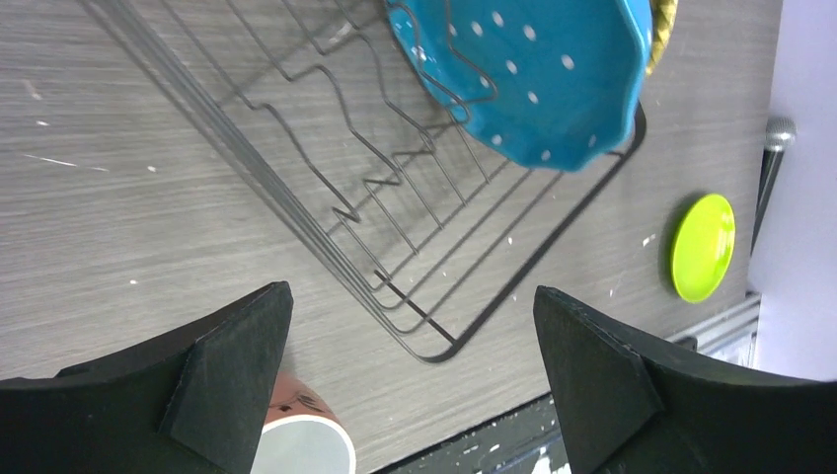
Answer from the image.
Suppose the rack at (286, 76) gets nudged to the right in the picture; would it end up more centred? Return JSON.
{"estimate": "yes"}

To move the rack at (286, 76) off the picture by the shortest route, should it be slid right or left? Return JSON.
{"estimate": "left"}

